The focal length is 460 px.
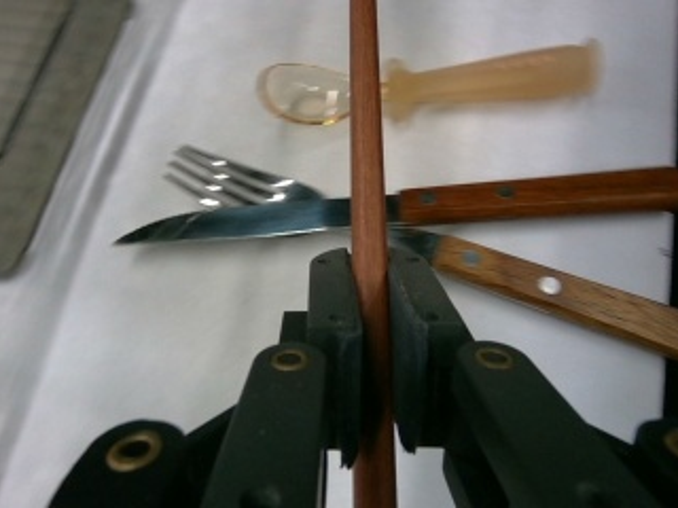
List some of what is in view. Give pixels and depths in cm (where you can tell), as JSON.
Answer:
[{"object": "translucent amber plastic spoon", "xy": [429, 87], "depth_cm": 18.0}, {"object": "wooden-handled steel fork", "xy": [238, 183], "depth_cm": 18.3}, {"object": "slim reddish-brown wooden chopstick", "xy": [365, 149]}, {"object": "wooden-handled steel knife", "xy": [393, 210]}]

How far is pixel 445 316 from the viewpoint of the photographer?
0.253 feet

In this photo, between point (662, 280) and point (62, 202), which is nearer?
point (662, 280)

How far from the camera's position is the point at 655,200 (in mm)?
157

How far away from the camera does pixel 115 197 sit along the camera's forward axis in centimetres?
19.0

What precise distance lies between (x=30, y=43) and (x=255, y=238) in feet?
0.366

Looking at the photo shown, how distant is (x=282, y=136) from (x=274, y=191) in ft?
0.085

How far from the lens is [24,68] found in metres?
0.166

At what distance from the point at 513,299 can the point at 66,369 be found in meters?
0.164

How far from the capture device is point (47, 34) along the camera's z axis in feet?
0.568

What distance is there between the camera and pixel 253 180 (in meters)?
0.183

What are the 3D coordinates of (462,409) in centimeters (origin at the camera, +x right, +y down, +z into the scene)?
(1.8, 2.2, 6.6)

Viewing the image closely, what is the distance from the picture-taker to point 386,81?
0.604 ft

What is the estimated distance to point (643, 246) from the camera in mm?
164

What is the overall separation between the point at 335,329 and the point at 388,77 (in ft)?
0.453

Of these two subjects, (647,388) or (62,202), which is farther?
(62,202)

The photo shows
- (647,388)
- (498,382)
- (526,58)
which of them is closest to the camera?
(498,382)

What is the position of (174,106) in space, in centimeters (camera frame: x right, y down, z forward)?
(-7.3, -6.6, 20.2)
